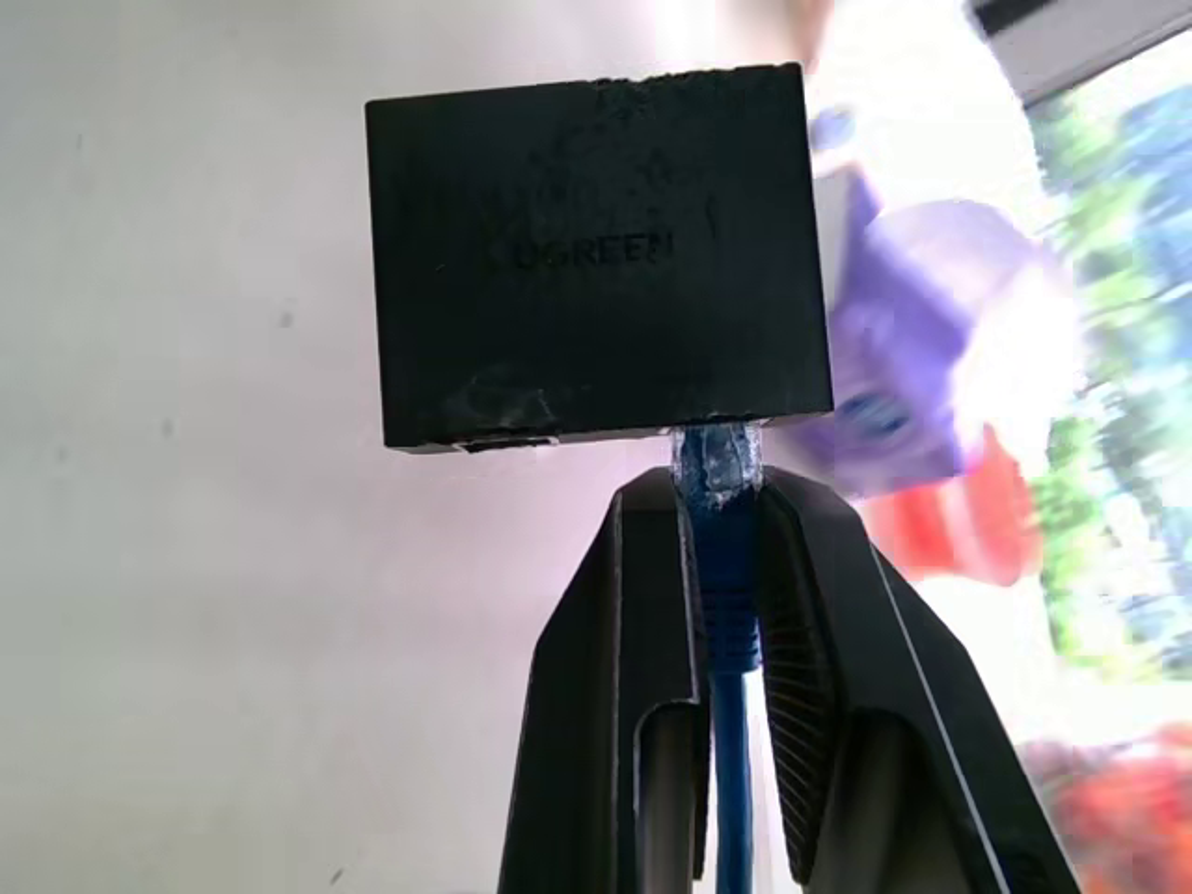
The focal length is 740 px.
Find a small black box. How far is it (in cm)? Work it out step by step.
Pixel: (598, 256)
Edge pixels: (377, 278), (815, 240)
Size in pixels = sqrt((815 - 377)**2 + (278 - 240)**2) = 440 px
Actual size ~ 5.0 cm
Distance from the camera = focal length * actual size / size in pixels = 740 * 5.0 / 440 = 8.4 cm
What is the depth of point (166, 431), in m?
0.15
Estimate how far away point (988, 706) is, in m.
0.06
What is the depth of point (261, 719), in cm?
14.7
